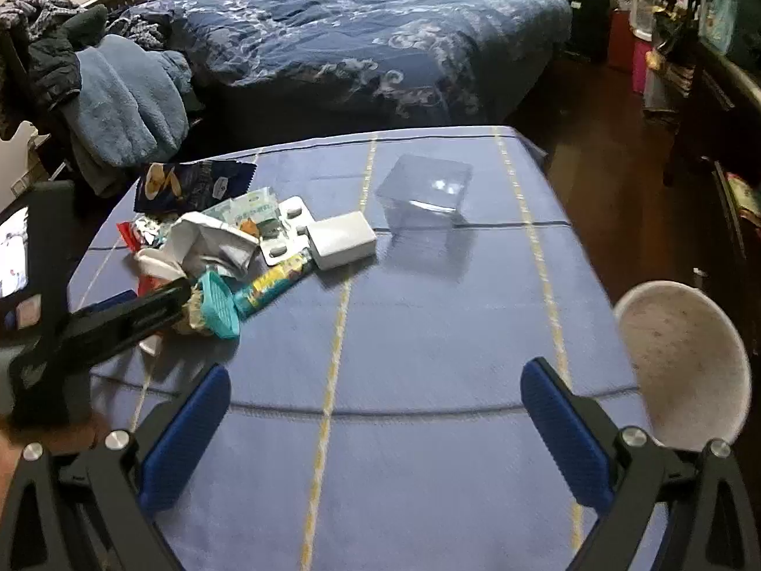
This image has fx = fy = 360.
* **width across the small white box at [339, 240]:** 5 cm
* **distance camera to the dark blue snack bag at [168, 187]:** 32 cm
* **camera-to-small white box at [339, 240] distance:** 28 cm
